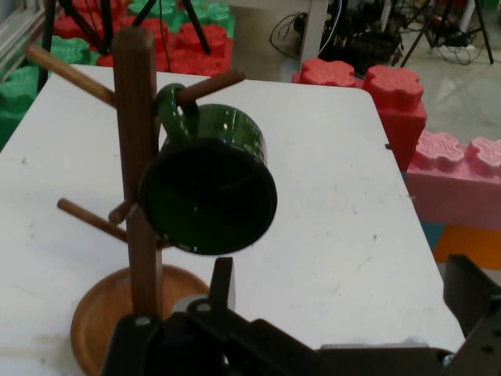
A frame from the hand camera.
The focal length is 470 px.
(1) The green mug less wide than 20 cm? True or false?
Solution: true
